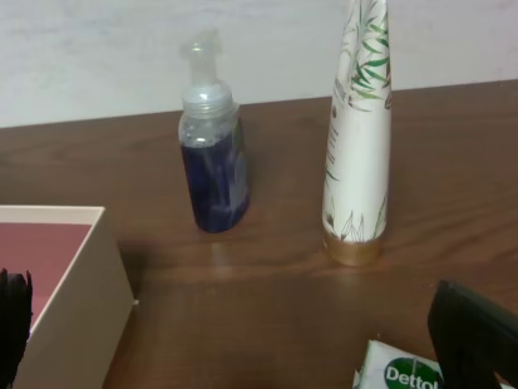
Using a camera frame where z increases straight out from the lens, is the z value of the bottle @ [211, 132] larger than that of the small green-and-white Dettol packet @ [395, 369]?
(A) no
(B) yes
(B)
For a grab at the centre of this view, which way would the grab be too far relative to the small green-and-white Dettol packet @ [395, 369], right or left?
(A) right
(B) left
(B)
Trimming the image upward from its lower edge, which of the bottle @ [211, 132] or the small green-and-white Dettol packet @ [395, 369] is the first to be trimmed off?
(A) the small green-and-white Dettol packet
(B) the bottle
(A)
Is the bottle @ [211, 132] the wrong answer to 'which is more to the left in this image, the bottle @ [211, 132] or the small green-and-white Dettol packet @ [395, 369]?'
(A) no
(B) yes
(A)
